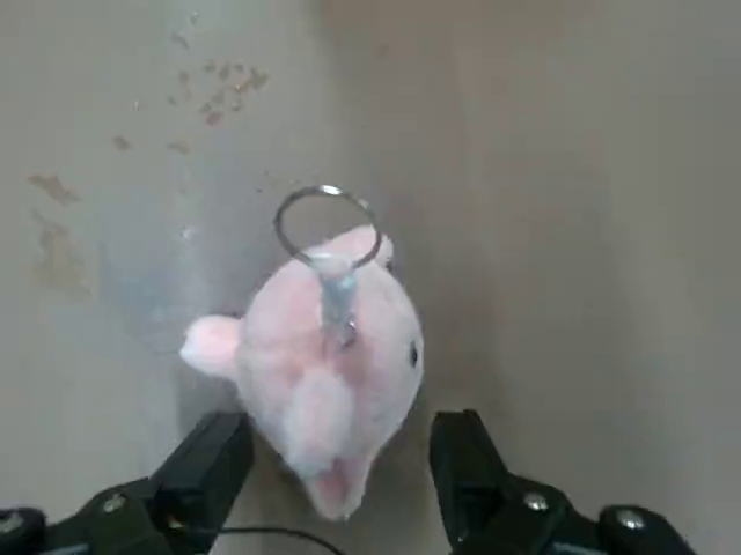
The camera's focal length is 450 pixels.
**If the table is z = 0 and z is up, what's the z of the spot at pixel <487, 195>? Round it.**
Relative to the table, the height of the spot at pixel <487, 195> is 0.00 meters.

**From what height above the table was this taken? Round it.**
The lens's height over the table is 0.22 meters.

